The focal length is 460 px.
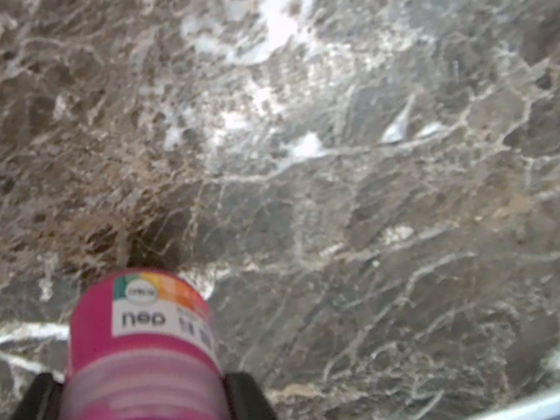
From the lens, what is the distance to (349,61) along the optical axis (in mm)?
110

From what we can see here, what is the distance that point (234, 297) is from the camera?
5.19 inches

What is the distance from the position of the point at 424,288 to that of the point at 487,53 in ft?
0.207

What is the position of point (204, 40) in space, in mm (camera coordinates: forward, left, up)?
(95, 16, 34)

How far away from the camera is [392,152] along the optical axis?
12.6cm

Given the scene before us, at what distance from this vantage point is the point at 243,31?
0.098m

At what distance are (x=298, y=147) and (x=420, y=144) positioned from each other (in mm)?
31

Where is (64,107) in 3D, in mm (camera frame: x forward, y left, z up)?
(91, 46, 20)

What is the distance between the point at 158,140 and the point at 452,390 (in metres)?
0.128

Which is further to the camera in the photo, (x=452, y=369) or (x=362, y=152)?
(x=452, y=369)

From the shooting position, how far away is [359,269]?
14.1 cm

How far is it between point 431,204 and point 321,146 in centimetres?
3.7

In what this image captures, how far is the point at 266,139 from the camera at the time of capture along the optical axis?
0.368 ft

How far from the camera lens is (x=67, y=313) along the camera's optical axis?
4.57 inches

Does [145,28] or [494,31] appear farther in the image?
[494,31]

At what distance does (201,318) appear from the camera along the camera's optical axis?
0.320 ft
